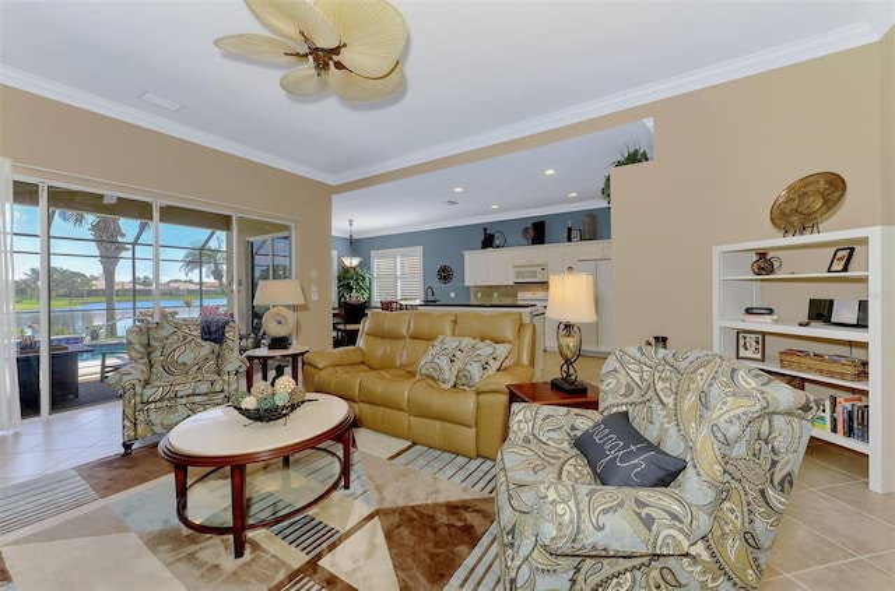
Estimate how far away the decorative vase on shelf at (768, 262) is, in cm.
264.5
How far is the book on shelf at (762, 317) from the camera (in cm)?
262.3
